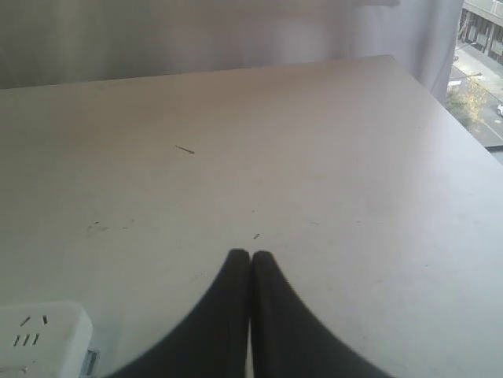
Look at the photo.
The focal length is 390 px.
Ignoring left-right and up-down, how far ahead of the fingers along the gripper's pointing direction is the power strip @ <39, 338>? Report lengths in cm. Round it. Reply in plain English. 10 cm from the fingertips.
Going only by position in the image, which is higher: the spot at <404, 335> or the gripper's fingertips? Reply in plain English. In the image, the gripper's fingertips appear higher than the spot at <404, 335>.
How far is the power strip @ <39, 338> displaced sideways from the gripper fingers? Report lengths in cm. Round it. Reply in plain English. Roughly 13 cm left.
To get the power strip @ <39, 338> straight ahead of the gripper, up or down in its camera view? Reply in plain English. Needs to go down.
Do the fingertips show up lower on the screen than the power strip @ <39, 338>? No.
